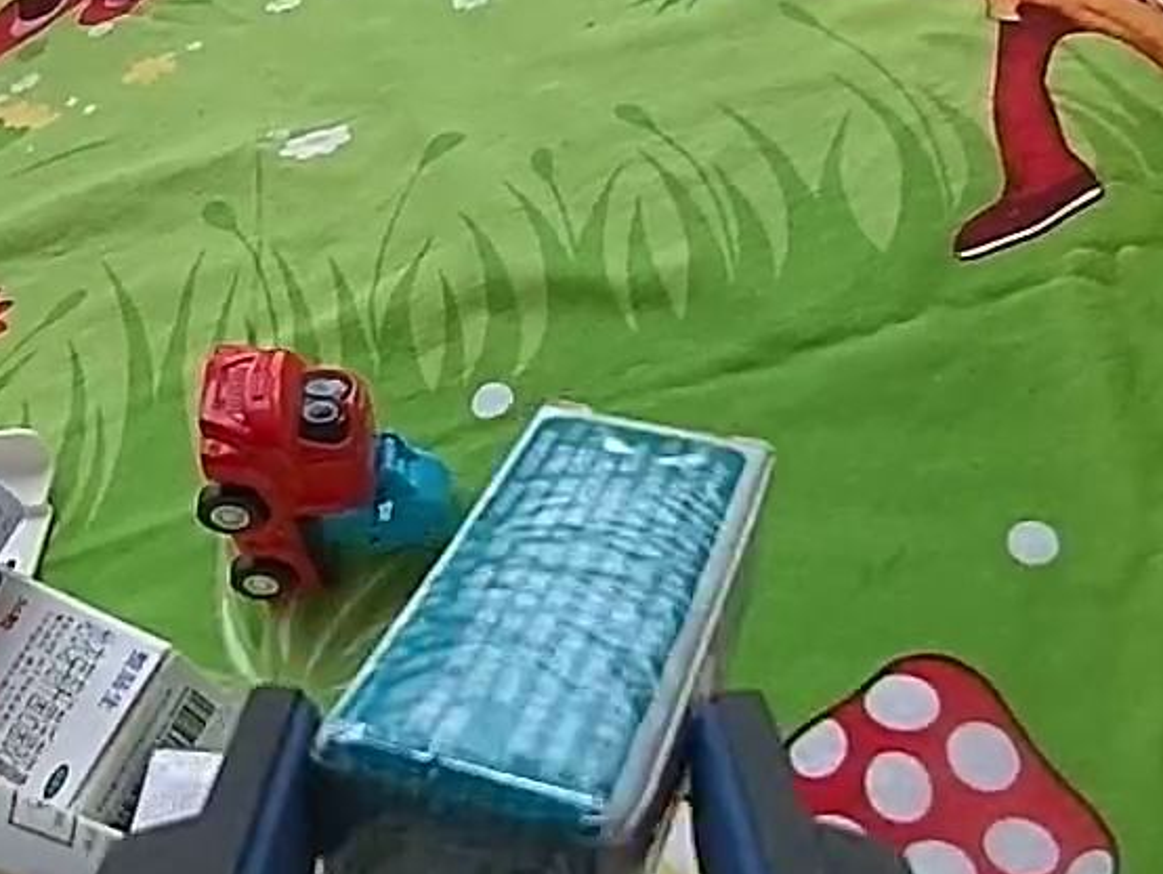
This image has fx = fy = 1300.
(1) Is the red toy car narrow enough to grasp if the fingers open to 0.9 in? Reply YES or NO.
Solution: NO
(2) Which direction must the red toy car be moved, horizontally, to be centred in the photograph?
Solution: right
